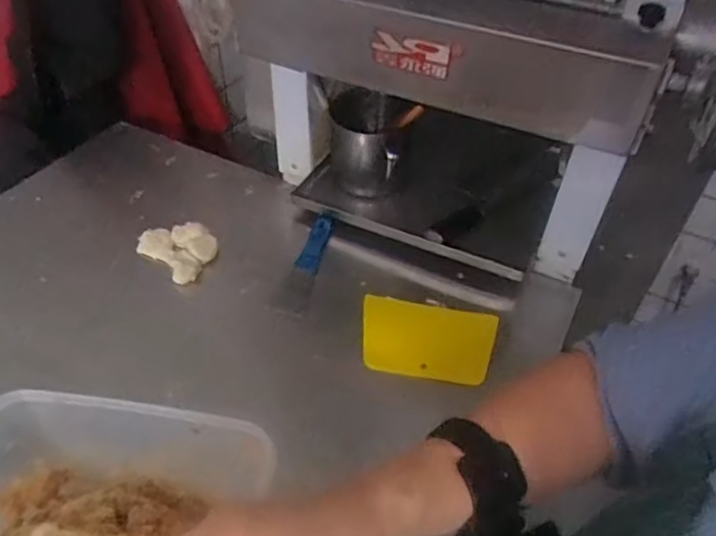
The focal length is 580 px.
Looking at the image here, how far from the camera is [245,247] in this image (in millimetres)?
815

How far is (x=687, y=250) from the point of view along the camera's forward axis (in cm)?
133.0

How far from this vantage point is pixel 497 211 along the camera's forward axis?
2.792 feet

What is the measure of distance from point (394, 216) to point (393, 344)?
26.6 cm

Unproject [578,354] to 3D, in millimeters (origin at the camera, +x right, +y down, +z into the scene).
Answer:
(144, 57, 383)

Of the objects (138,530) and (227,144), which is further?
(227,144)

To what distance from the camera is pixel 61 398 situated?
0.462m

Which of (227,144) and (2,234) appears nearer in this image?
(2,234)

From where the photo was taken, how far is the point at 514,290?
785 mm

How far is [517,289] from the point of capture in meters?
0.782

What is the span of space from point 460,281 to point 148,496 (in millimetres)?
461

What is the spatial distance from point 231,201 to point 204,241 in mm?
107

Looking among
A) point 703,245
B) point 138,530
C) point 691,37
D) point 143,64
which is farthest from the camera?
point 703,245

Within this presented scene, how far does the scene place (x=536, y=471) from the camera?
1.118ft

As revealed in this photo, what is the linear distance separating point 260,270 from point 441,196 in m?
0.282

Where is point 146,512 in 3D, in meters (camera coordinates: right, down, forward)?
(-0.184, 0.213, 0.508)

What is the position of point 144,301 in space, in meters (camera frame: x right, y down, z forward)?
(-0.270, 0.042, 0.736)

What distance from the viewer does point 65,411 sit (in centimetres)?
46.9

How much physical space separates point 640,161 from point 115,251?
26.36 inches

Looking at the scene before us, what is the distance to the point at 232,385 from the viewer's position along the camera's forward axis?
25.94 inches

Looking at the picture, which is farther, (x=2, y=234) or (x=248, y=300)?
(x=2, y=234)

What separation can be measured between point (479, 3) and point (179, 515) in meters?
0.612

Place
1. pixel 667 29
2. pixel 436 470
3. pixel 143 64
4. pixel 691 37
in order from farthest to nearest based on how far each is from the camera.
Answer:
pixel 143 64
pixel 691 37
pixel 667 29
pixel 436 470
